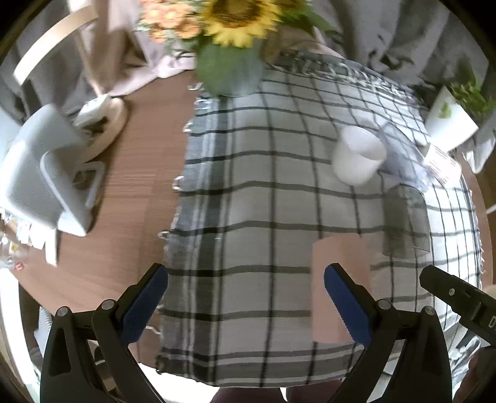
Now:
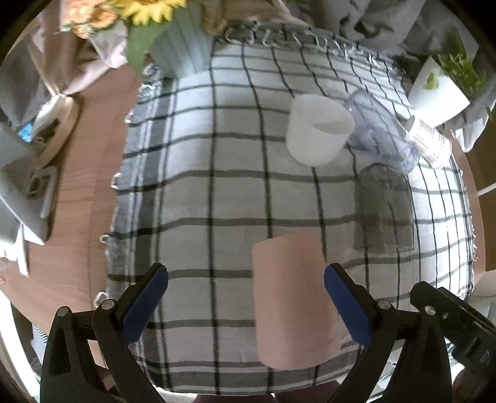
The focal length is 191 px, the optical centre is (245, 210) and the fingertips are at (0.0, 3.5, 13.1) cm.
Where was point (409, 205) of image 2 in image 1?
[425, 220]
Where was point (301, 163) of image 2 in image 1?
[343, 182]
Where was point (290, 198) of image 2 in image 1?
[335, 210]
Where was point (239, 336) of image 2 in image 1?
[292, 326]
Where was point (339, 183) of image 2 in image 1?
[372, 200]
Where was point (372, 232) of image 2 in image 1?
[396, 241]
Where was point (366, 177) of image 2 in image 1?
[392, 195]
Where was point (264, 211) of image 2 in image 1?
[316, 219]
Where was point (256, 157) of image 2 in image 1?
[308, 175]
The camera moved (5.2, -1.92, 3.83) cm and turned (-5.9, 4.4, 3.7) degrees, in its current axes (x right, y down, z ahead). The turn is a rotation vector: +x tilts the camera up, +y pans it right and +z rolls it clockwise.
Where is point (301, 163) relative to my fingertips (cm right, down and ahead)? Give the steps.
Same point in image 1: (343, 182)
Lens distortion: too large to triangulate
Depth ≈ 20.9 cm
Right of the camera ≈ 6.4 cm
Down from the camera ≈ -5.4 cm
Offset = (right, down, depth) − fingertips = (6.4, -5.4, 20.9) − (0.0, 3.5, 13.1) = (6.4, -8.9, 7.8) cm
Between the fingers? no
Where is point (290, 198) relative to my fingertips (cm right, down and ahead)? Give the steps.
Same point in image 1: (335, 210)
Lens distortion: too large to triangulate
Depth ≈ 20.5 cm
Right of the camera = (x − centre x) × depth / focal length = (290 − 245) × 20.5 / 191 = 4.8 cm
Down from the camera = (y − centre y) × depth / focal length = (198 − 210) × 20.5 / 191 = -1.3 cm
Offset = (right, down, depth) − fingertips = (4.8, -1.3, 20.5) − (0.0, 3.5, 13.1) = (4.8, -4.8, 7.4) cm
Between the fingers? no
